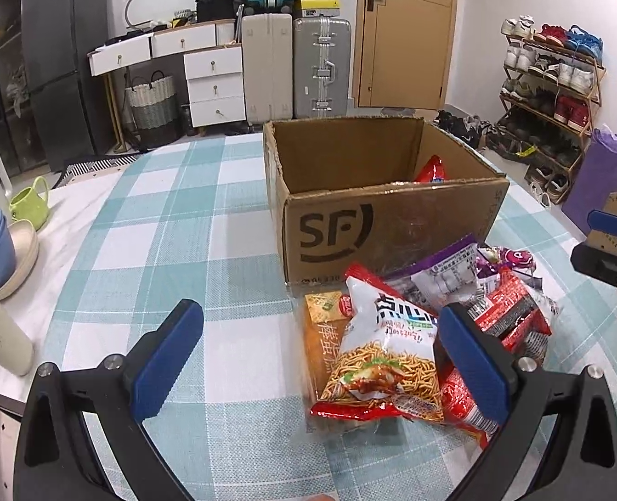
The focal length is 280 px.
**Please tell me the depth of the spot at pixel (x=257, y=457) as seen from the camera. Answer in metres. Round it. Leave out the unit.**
0.17

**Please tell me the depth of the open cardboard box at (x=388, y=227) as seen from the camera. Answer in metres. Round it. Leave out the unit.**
0.24

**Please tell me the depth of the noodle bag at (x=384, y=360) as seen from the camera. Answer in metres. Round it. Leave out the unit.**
0.15

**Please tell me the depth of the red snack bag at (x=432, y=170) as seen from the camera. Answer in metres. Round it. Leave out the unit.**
0.29

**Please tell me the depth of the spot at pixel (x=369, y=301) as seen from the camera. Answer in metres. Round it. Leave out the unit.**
0.18

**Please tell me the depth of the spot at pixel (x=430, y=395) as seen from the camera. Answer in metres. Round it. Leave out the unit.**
0.14

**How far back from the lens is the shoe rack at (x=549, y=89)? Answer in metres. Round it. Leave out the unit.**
1.26

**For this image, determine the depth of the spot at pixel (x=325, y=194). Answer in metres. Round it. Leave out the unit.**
0.21

